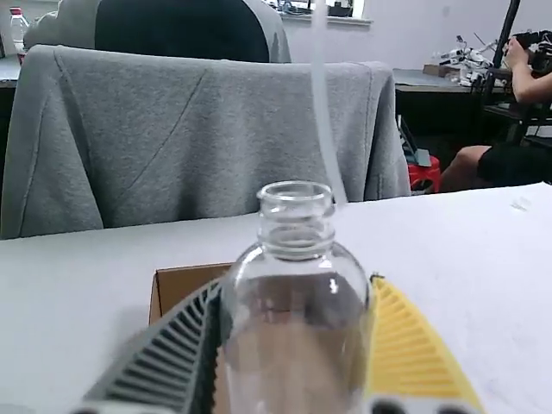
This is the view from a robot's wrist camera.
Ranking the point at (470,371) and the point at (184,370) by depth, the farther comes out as the point at (470,371).
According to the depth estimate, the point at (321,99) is 492 millimeters from the camera.
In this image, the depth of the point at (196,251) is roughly 425 millimeters.
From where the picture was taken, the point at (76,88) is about 407 millimeters away.
